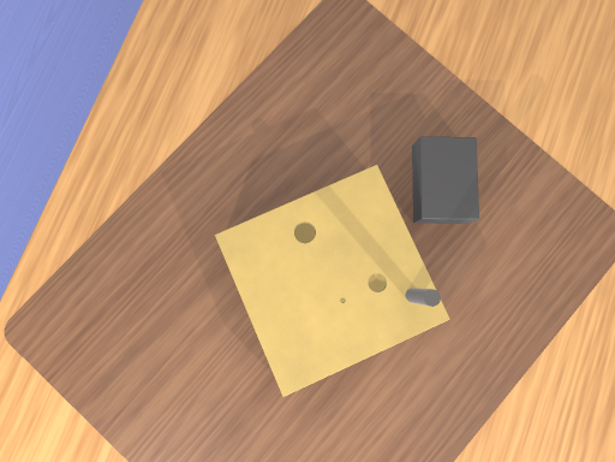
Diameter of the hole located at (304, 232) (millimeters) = 18
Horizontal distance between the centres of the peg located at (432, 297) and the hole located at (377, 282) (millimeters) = 31
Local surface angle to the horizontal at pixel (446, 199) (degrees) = 0
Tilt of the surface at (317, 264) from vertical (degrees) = 90
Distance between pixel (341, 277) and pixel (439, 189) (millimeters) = 115
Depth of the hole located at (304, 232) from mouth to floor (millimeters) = 10
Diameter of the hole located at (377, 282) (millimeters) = 16
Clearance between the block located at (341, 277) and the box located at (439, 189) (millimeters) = 17
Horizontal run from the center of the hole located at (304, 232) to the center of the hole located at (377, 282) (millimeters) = 73
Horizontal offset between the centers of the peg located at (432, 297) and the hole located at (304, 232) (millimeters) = 103
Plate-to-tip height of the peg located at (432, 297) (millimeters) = 51
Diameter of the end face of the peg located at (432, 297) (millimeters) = 12
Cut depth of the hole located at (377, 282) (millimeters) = 5
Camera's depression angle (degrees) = 83
